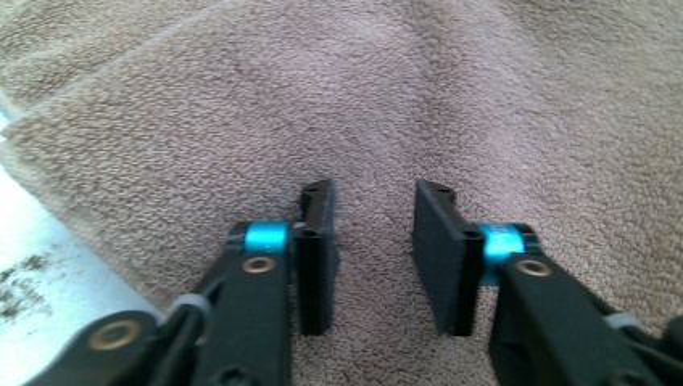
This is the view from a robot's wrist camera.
Prompt: From the viewpoint of this shot, is point (637,201) under 300 mm away? Write 1 for yes and 0 for no.
Response: 1

Prompt: In this picture, how far from the camera is point (187,52)? No need to be exact.
Response: 124 mm

Prompt: please estimate depth for point (453,52)
No need to be exact.
Response: 153 mm

Prompt: Compare the depth of point (255,303) and point (190,197). Which is farther?
Response: point (190,197)

Prompt: What's the distance to point (546,164) from the camera position? No need to be exact.
Response: 125 mm

